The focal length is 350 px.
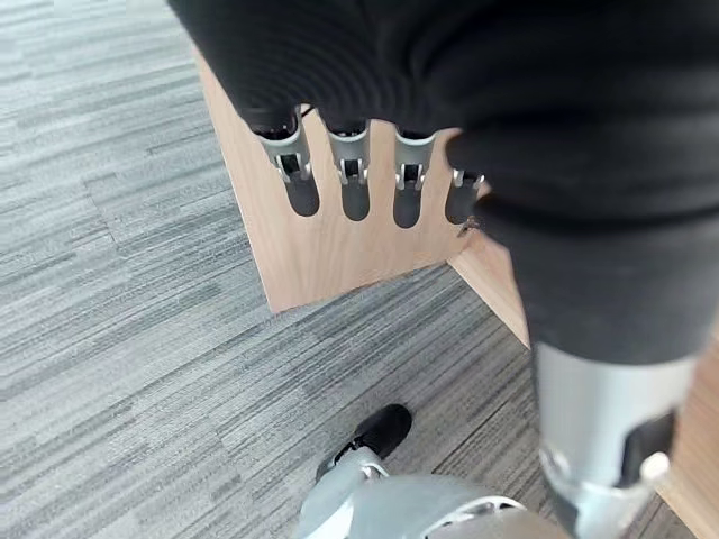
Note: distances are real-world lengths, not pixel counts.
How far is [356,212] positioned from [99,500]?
60.7 centimetres

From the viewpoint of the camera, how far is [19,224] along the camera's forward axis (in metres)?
0.70

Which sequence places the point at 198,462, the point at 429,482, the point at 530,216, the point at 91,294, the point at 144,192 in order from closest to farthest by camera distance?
1. the point at 530,216
2. the point at 429,482
3. the point at 198,462
4. the point at 91,294
5. the point at 144,192

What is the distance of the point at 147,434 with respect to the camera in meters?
0.56

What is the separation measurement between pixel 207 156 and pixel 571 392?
92.1 centimetres

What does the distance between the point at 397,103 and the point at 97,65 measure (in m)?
1.23

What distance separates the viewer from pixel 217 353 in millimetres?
624

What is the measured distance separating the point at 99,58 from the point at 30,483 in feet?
3.28

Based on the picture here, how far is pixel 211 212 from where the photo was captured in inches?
29.96

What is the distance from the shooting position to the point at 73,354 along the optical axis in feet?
1.98

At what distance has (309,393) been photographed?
61.1cm

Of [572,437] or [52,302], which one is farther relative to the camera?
[52,302]

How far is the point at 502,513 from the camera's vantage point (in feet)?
0.66

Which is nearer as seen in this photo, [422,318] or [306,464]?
[306,464]

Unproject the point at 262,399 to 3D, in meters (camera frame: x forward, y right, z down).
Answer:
(0.600, -0.174, 0.181)

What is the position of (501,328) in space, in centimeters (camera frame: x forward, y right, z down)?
(72.0, 26.5, 7.7)

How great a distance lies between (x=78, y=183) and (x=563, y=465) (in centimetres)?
96.7

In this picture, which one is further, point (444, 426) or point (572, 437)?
point (444, 426)

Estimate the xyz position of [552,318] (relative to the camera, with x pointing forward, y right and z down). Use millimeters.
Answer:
(69, 35, 5)

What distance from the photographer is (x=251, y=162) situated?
1.105 feet

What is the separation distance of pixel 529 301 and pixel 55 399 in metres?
0.74

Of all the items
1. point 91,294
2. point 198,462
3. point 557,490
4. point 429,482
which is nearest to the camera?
point 557,490

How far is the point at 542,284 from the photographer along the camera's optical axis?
6.6 centimetres
